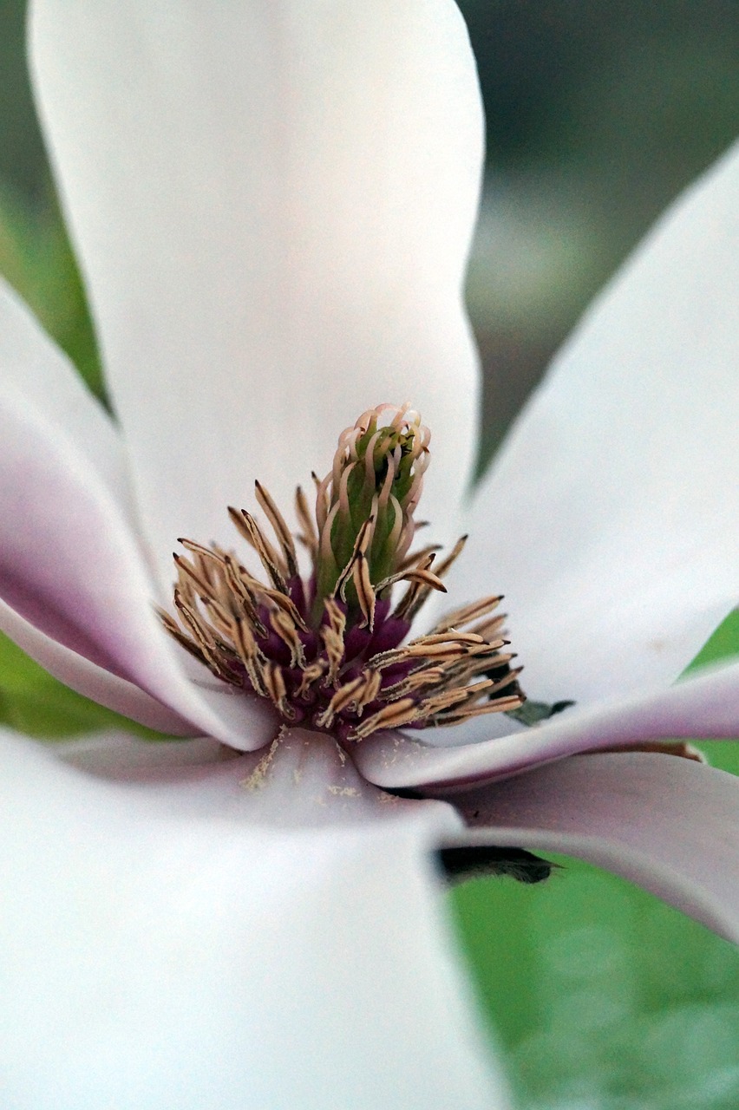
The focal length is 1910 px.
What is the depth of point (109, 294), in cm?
14.7
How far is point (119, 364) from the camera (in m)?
0.148
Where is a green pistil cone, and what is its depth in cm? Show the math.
Location: (372, 499)
Edges: (349, 607), (398, 409)
Apparent size = √((398 - 349)² + (607 - 409)²) = 204 px
True size ≈ 1.5 cm
Distance = focal length · true size / apparent size = 1910 · 1.5 / 204 = 14.0 cm
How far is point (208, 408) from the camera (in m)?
0.154
